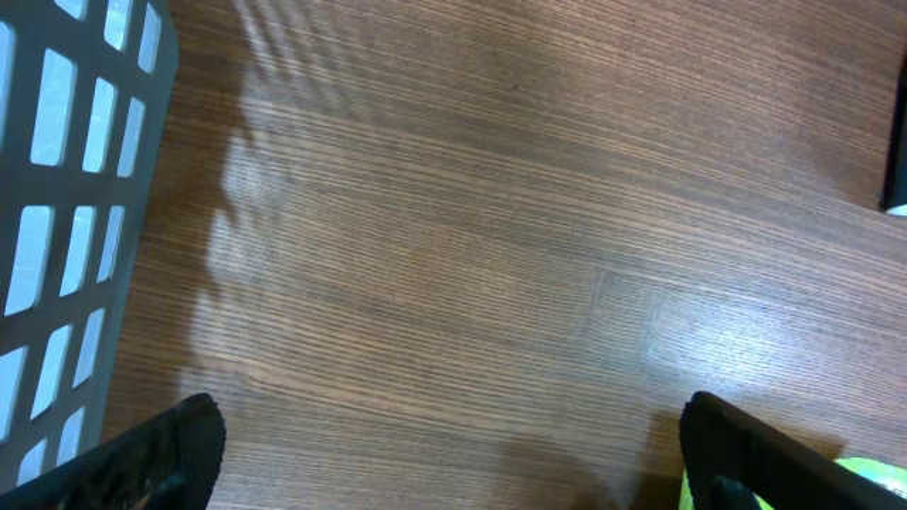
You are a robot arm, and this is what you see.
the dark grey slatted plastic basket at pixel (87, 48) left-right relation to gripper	Left.
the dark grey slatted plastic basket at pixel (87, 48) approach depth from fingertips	77 mm.
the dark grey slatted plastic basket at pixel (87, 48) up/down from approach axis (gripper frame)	Up by 68 mm.
